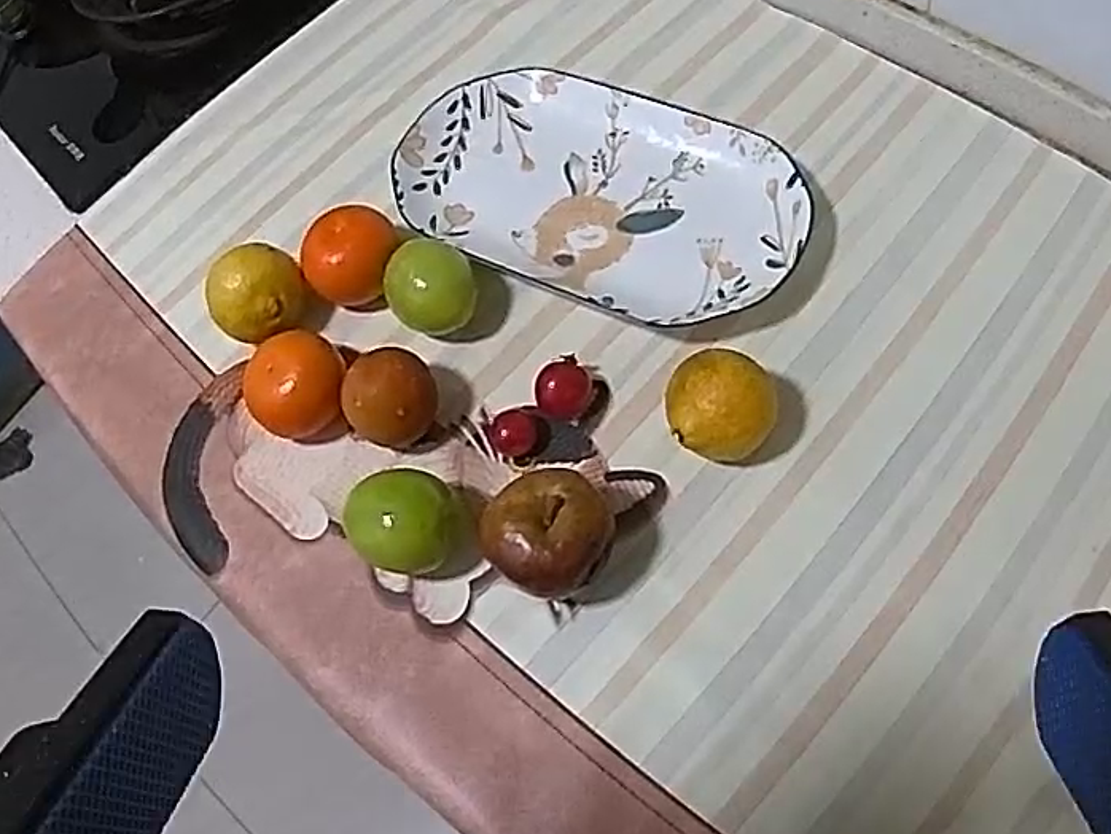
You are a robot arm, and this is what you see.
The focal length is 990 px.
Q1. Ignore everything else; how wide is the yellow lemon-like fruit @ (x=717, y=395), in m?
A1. roughly 0.058 metres

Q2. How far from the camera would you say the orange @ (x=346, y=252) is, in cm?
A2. 57.4 centimetres.

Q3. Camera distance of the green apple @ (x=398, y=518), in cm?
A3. The depth is 48.3 centimetres.

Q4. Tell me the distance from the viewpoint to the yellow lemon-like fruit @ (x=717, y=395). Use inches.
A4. Estimated at 19.4 inches.

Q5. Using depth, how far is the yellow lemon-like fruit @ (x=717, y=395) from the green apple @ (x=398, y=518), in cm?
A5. Approximately 17.1 centimetres.

